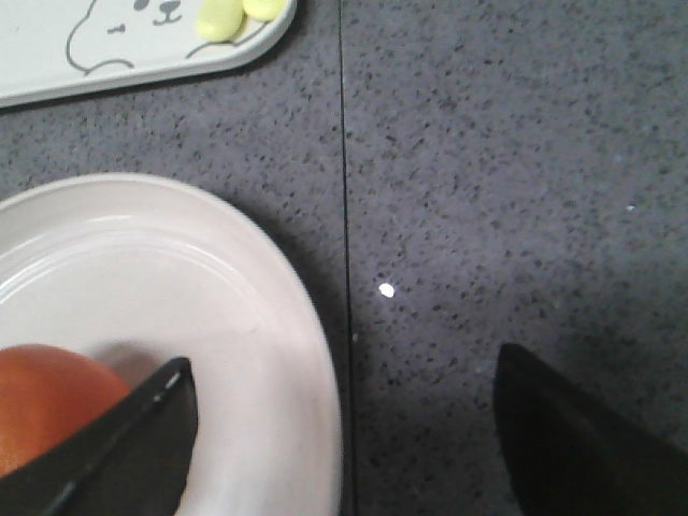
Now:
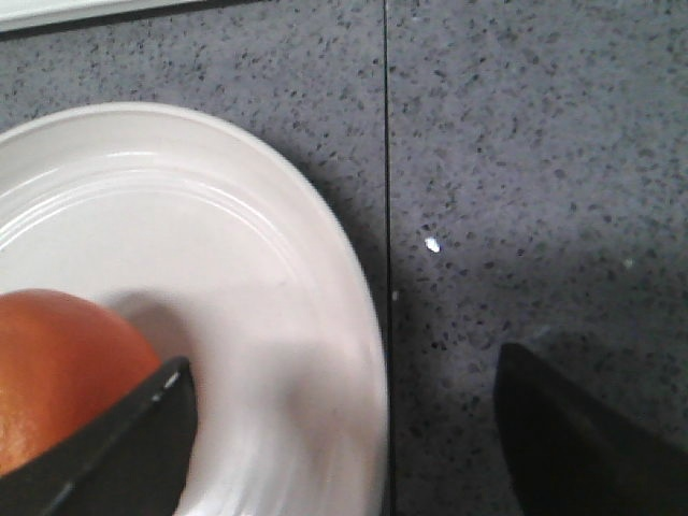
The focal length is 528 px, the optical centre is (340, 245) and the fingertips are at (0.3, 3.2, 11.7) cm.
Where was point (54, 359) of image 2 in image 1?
[45, 405]
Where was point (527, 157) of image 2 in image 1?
[467, 210]
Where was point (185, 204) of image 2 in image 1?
[163, 261]
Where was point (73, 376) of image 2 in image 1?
[62, 420]
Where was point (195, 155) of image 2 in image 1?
[172, 217]
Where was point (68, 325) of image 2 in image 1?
[58, 374]
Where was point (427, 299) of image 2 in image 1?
[383, 340]
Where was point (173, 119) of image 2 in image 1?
[151, 187]
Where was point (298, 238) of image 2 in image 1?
[264, 288]
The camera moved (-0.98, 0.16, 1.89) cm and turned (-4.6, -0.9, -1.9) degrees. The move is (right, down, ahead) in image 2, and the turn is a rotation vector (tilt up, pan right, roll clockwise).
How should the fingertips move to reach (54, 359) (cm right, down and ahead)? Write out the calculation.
In image 1: (45, 405)
Lens distortion: small
Without the rotation = (45, 405) rotated by (4.6, 0.9, 1.9) degrees = (57, 349)
Shift in y = 349 − 359 = -10 px
Pixels from centre = 349 − 245 = 104 px
Depth = (focal length × move down − pixels from centre × move ahead) ÷ shift = (528 × 0.16 − 104 × 1.89) ÷ (-10) = (84.48 − 196.56) ÷ (-10) = -112.08 ÷ (-10) = 11.2 cm
Right of the camera = (x − centre x) × depth ÷ focal length = (54 − 340) × 11.2 ÷ 528 = -6.1 cm
Down from the camera = (y − centre y) × depth ÷ focal length = (359 − 245) × 11.2 ÷ 528 = 2.4 cm
From the fingertips = (right, down, depth) − fingertips = (-6.1, 2.4, 11.2) − (0.3, 3.2, 11.7) = (-6.4, -0.8, -0.5) cm
Between the fingers? no
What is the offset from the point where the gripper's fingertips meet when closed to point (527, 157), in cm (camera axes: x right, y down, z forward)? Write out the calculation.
In image 1: (467, 210)
Lens distortion: small
Without the rotation = (467, 210) rotated by (4.6, 0.9, 1.9) degrees = (479, 171)
Shift in x = 479 − 527 = -48 px
Pixels from centre = 479 − 340 = 139 px
Depth = (focal length × move right − pixels from centre × move ahead) ÷ shift = (528 × (-0.98) − 139 × 1.89) ÷ (-48) = (-517.44 − 262.71) ÷ (-48) = -780.15 ÷ (-48) = 16.3 cm
Right of the camera = (x − centre x) × depth ÷ focal length = (527 − 340) × 16.3 ÷ 528 = 5.8 cm
Down from the camera = (y − centre y) × depth ÷ focal length = (157 − 245) × 16.3 ÷ 528 = -2.7 cm
From the fingertips = (right, down, depth) − fingertips = (5.8, -2.7, 16.3) − (0.3, 3.2, 11.7) = (5.5, -5.9, 4.6) cm
Between the fingers? no
